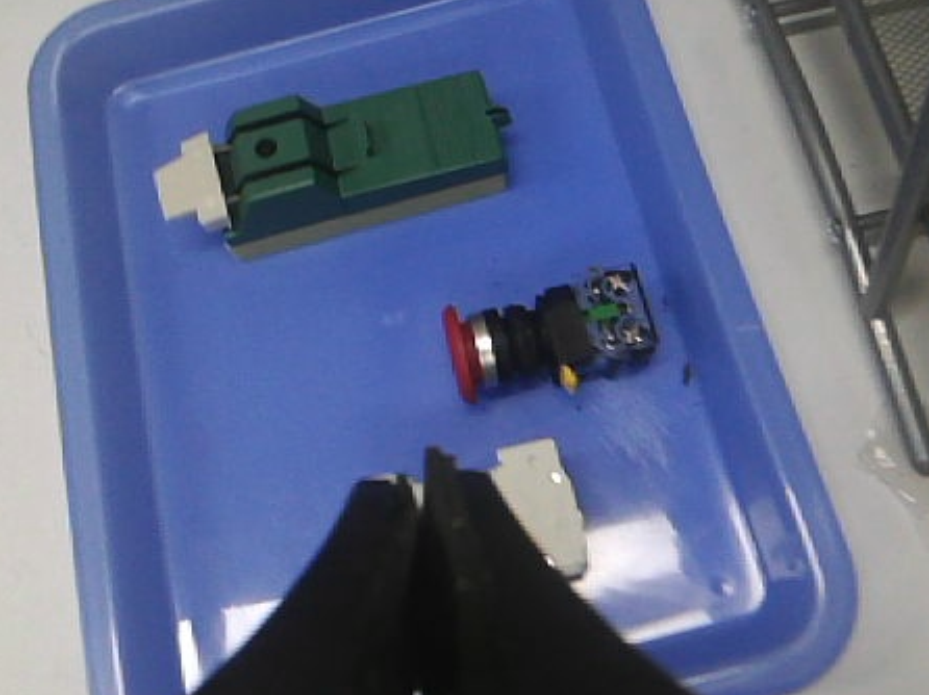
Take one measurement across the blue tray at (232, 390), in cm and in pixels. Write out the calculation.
Physical span ≈ 26.1 cm
Edges: (57, 363), (744, 285)
Span in pixels = √((744 - 57)² + (363 - 285)²) = 691 px
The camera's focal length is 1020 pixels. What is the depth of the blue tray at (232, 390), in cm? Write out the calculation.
Distance = focal length · physical span / span in pixels = 1020 · 26.1 / 691 = 38.5 cm
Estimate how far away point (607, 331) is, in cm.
37.2
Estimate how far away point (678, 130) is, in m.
0.40
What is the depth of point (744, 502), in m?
0.37
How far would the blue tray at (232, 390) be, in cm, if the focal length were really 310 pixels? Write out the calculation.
Distance = focal length · physical span / span in pixels = 310 · 26.1 / 691 = 11.7 cm
